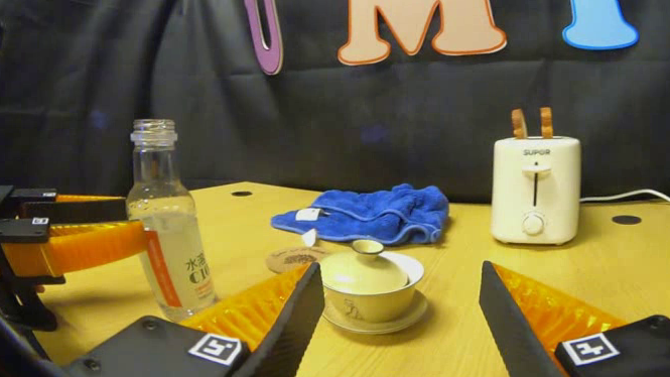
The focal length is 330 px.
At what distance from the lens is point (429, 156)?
0.712m

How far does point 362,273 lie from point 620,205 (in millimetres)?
620

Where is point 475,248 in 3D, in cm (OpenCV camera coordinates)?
(20.6, 11.1, 45.6)

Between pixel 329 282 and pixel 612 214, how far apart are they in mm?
570

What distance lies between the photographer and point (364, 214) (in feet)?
1.865

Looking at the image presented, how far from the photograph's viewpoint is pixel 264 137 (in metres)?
0.914

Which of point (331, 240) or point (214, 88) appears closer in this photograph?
point (331, 240)

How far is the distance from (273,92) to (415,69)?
401 millimetres

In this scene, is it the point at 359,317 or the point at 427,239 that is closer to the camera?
the point at 359,317

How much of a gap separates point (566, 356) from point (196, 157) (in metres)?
1.144

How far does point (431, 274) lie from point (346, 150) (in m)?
0.492

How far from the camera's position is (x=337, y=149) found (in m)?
0.820

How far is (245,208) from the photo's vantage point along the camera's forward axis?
0.725m

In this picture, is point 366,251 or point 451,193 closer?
point 366,251

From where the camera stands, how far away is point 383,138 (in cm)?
75.1

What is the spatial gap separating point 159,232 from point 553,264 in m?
0.442

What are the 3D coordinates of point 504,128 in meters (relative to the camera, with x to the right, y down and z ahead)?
(0.355, -0.136, 0.604)

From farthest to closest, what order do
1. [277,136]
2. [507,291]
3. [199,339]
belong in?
1. [277,136]
2. [507,291]
3. [199,339]

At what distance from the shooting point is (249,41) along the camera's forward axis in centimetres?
85.6

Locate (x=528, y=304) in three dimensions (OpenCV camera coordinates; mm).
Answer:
(70, 55, 103)

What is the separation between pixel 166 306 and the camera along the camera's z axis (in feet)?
0.859

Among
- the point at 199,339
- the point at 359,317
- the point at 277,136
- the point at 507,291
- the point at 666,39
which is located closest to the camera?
the point at 199,339

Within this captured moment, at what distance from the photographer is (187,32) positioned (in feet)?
3.154
